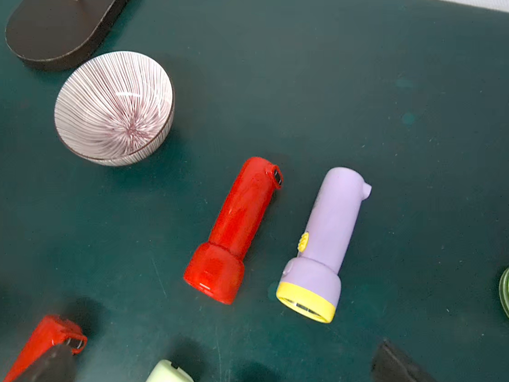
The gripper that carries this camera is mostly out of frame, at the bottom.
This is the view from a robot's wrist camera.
* **fingertip-to-red flashlight lateral offset:** right: 0.011 metres
* **end effector approach offset of the red flashlight:** 0.155 metres
